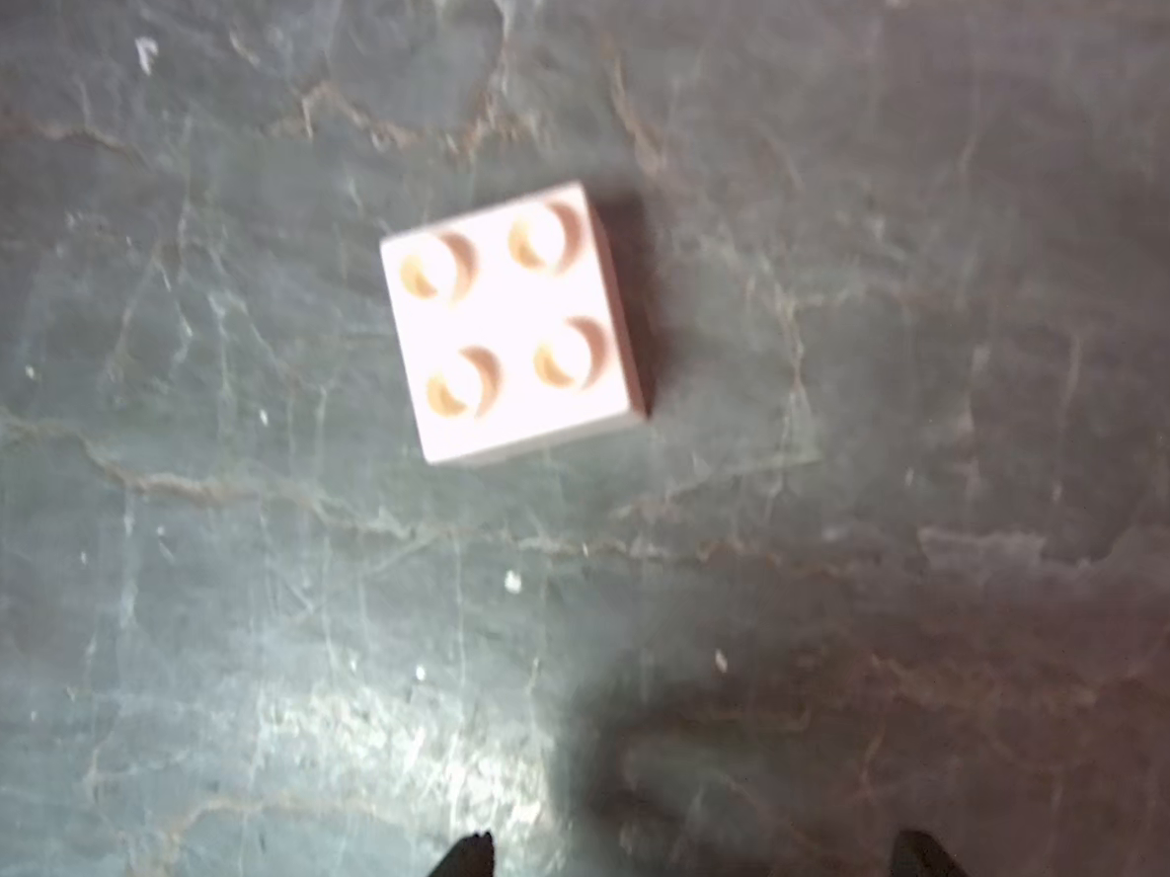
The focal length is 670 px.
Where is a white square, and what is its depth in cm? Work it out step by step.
Position in the image: (501, 280)
Edge pixels: (401, 352), (619, 301)
Size in pixels = √((619 - 401)² + (352 - 301)²) = 224 px
Physical size ≈ 3.4 cm
Depth = focal length × physical size / size in pixels = 670 × 3.4 / 224 = 10.2 cm
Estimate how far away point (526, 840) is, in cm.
11.8
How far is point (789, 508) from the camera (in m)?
0.11
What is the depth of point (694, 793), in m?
0.12
